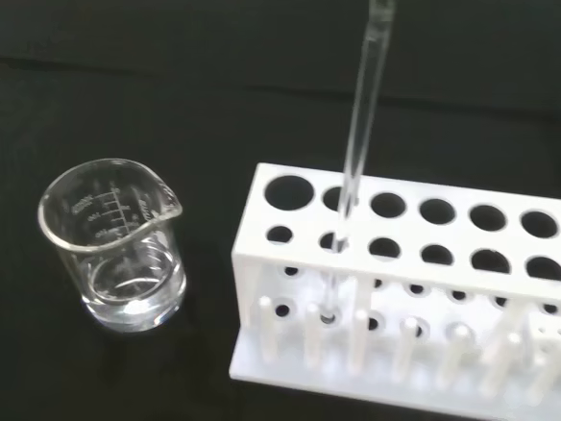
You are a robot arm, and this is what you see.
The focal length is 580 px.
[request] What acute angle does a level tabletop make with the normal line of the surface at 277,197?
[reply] 70 degrees
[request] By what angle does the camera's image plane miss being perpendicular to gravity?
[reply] 40 degrees
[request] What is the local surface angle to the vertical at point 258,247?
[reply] 88 degrees
